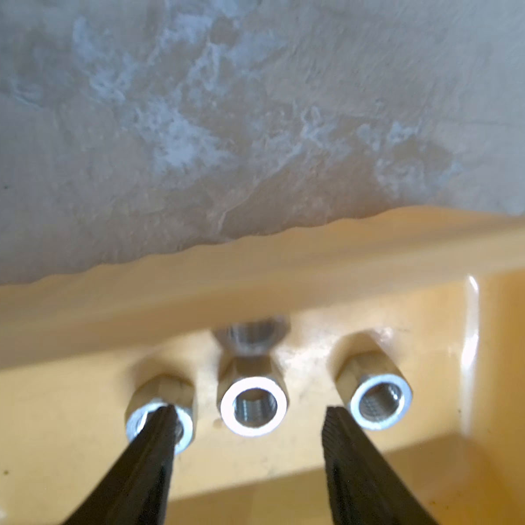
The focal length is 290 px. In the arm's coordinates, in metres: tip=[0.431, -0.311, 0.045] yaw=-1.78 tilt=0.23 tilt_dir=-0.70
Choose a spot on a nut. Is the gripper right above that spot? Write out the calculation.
Nut: pixel (250, 385)
Spot straight below the gripper: (252, 393)
Error right in the picture: about 0.000 m
Error up in the picture: about 0.007 m
Picture right, in the arm's axes = (cos(yaw), sin(yaw)) = (cos(-1.78), sin(-1.78)) = (-0.208, -0.978)
Picture up, in the arm's axes = (-sin(yaw), cos(yaw)) = (0.978, -0.208)
Move = error right * picture right + error up * picture up = 0.000 * (-0.208, -0.978) + 0.007 * (0.978, -0.208) = (0.007, -0.001) m
Target = tip + move = (0.431, -0.311) + (0.007, -0.001) = (0.438, -0.312) m
Length of the move = sqrt(0.007^2 + (-0.001)^2) = 0.007 m
Lined up (within 0.02 m)? 0.007 < 0.02, so yes
